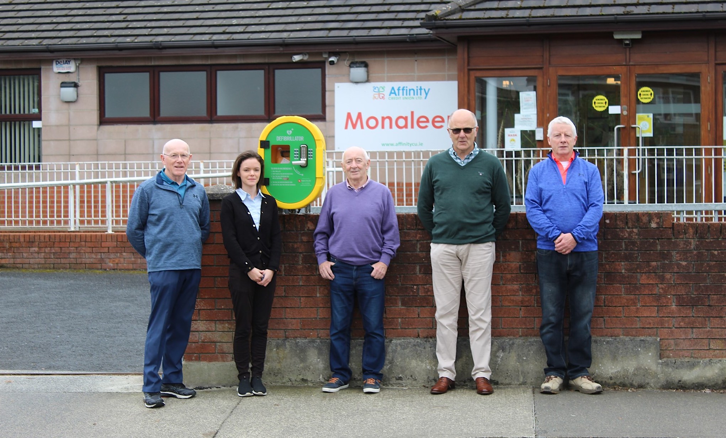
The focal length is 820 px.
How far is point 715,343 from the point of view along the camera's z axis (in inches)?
229

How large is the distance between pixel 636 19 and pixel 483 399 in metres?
7.79

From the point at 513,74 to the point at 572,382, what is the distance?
293 inches

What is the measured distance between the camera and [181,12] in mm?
14977

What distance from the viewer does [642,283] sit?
230 inches

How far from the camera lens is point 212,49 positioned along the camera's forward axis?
14.1m

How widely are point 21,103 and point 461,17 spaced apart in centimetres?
837

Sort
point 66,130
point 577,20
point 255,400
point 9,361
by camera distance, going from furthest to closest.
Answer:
point 66,130, point 577,20, point 9,361, point 255,400

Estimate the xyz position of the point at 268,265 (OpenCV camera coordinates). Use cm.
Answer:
(-66, 32, 573)

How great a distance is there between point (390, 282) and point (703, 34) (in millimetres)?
8097

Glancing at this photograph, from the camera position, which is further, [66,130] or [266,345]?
[66,130]

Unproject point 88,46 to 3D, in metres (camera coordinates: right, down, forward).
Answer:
(-4.79, -3.02, 14.31)

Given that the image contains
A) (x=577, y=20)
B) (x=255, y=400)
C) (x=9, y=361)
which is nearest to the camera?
(x=255, y=400)

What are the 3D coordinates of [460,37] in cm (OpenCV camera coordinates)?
(146, -272, 1230)

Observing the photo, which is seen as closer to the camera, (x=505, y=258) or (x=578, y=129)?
(x=505, y=258)

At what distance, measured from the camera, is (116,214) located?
43.0ft

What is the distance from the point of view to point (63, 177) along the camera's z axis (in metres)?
13.9

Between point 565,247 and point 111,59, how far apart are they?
37.1ft

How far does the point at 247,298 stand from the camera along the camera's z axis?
5688mm

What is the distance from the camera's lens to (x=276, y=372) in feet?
19.9

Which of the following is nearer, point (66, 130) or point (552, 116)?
point (552, 116)

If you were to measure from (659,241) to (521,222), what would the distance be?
983mm

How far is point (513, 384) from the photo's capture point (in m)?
5.91
